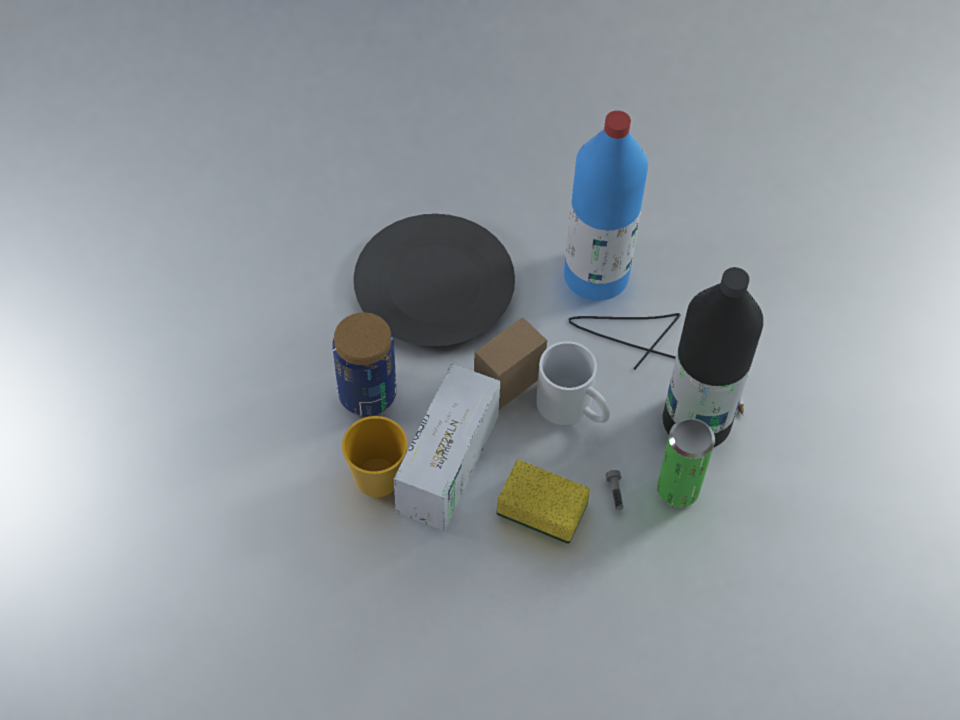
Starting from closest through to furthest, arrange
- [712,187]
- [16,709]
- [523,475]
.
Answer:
[16,709] < [523,475] < [712,187]

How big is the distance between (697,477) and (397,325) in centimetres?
44.7

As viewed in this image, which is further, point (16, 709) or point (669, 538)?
point (669, 538)

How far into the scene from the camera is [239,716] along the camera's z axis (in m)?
1.743

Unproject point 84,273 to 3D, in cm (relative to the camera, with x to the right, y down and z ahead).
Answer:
(-52.6, -11.5, 206.0)

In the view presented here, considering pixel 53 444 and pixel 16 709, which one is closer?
pixel 16 709

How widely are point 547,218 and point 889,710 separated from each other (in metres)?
0.788

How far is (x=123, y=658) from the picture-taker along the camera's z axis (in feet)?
5.829

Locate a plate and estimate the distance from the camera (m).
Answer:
[435,279], 2.060 m

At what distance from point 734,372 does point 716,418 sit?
0.104 m

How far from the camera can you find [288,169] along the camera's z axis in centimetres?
216.0

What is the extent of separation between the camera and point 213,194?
2.134 metres

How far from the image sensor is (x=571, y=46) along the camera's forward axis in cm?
229.2

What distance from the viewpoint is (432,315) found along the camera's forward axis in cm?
202.9

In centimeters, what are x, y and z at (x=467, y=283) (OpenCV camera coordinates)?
(-1.7, -10.2, 205.7)

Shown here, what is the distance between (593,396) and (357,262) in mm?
387

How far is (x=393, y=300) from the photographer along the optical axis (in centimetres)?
204.1

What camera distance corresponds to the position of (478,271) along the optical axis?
2068mm
